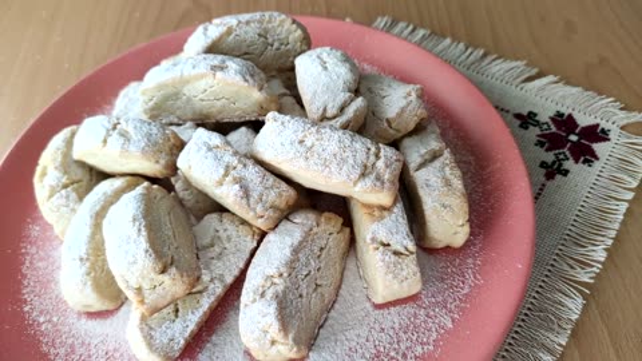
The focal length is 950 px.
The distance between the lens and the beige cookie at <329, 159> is 0.396 m.
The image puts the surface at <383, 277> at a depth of 0.395 m.
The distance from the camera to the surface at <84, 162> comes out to 0.444 m.
